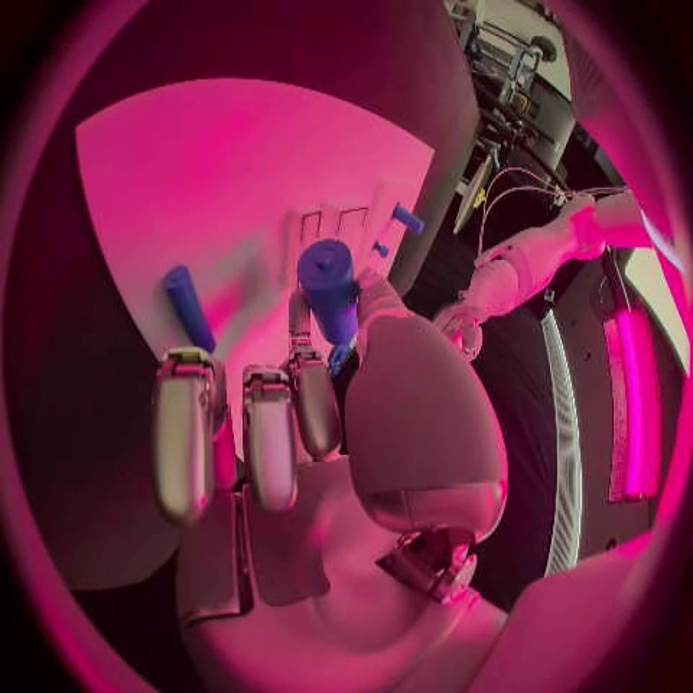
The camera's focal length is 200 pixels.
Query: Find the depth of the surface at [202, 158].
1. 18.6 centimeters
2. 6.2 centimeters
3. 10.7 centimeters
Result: 2.
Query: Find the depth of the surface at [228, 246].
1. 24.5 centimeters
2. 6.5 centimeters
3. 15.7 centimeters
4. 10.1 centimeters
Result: 4.
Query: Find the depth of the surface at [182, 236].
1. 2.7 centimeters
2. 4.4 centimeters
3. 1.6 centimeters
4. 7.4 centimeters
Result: 4.
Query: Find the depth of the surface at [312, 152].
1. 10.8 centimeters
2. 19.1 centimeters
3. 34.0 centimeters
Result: 1.
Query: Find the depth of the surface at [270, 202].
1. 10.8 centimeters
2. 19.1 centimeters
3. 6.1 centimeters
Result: 1.
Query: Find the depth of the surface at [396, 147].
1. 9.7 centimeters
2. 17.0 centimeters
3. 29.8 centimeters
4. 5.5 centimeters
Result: 2.
